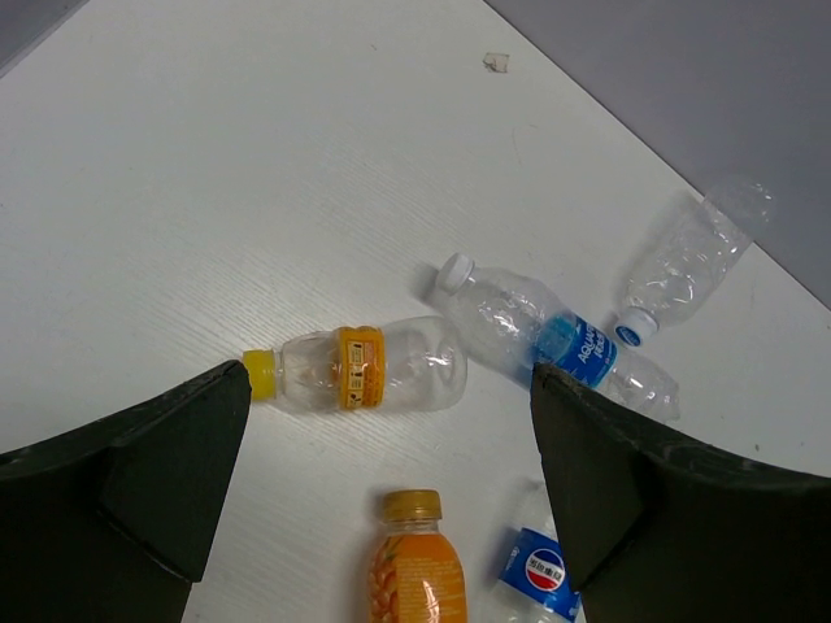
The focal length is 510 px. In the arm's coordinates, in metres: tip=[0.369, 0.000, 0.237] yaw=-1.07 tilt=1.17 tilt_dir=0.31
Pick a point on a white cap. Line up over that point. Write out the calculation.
White cap: pixel (457, 269)
Where the gripper would land: (265, 413)
Offset right in the picture ≈ 0.122 m
Offset up in the picture ≈ 0.103 m
Picture right, in the arm's axes = (cos(yaw), sin(yaw)) = (cos(-1.07), sin(-1.07)) = (0.480, -0.877)
Picture up, in the arm's axes = (-sin(yaw), cos(yaw)) = (0.877, 0.480)
Move = offset right × picture right + offset up × picture up = 0.122 × (0.480, -0.877) + 0.103 × (0.877, 0.480) = (0.149, -0.058) m
Goal = tip + move = (0.369, 0.000) + (0.149, -0.058) = (0.518, -0.058) m
Distance to move = √(0.149² + (-0.058)²) = 0.160 m
Lined up before the move (within 0.02 m)? 0.160 ≥ 0.02, so no
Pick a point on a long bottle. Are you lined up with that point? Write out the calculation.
Long bottle: pixel (514, 325)
Where the gripper would land: (265, 413)
Offset right in the picture ≈ 0.169 m
Offset up in the picture ≈ 0.066 m
Picture right, in the arm's axes = (cos(yaw), sin(yaw)) = (cos(-1.07), sin(-1.07)) = (0.480, -0.877)
Picture up, in the arm's axes = (-sin(yaw), cos(yaw)) = (0.877, 0.480)
Move = offset right × picture right + offset up × picture up = 0.169 × (0.480, -0.877) + 0.066 × (0.877, 0.480) = (0.139, -0.117) m
Goal = tip + move = (0.369, 0.000) + (0.139, -0.117) = (0.508, -0.117) m
Distance to move = √(0.139² + (-0.117)²) = 0.182 m
Lined up (within 0.02 m)? 0.182 ≥ 0.02, so no
